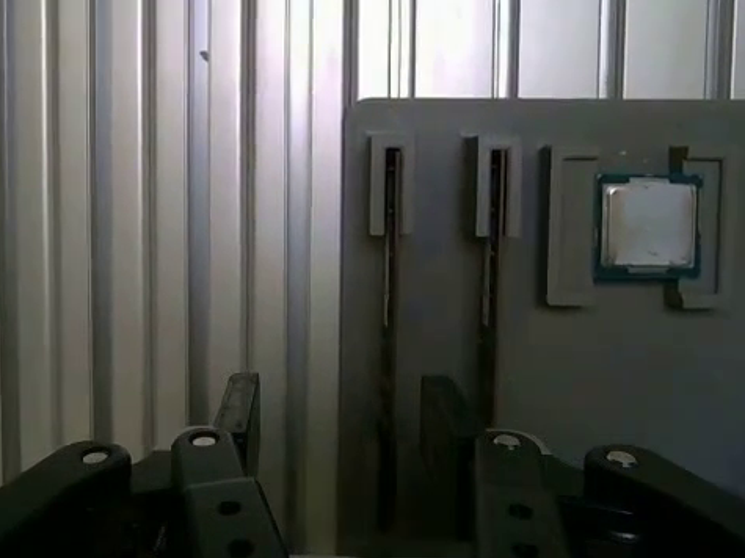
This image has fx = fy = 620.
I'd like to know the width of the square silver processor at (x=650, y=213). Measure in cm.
3.3 cm
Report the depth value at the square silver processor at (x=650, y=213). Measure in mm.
216 mm
